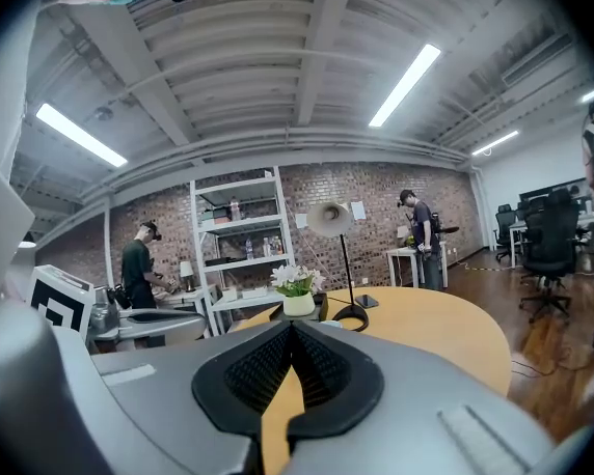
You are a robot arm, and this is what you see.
Q1. i need the depth for the point at (431, 203)
No need to be exact.
A1. 2.6 m

Q2. For my depth test, please say which of the point at (304, 238) and the point at (279, 314) is the farther object.
A2. the point at (304, 238)

Q3. Give me the range from the camera to the point at (353, 227). No need to be exact.
A3. 2.3 m

Q4. camera to the point at (307, 256) distance pls
No need to be exact.
A4. 2.2 m

Q5. i need the depth for the point at (251, 199)
No need to be exact.
A5. 2.1 m

Q6. Measure how far the point at (307, 256) and the point at (251, 199) are from each other. No need to be exact.
A6. 1.1 m

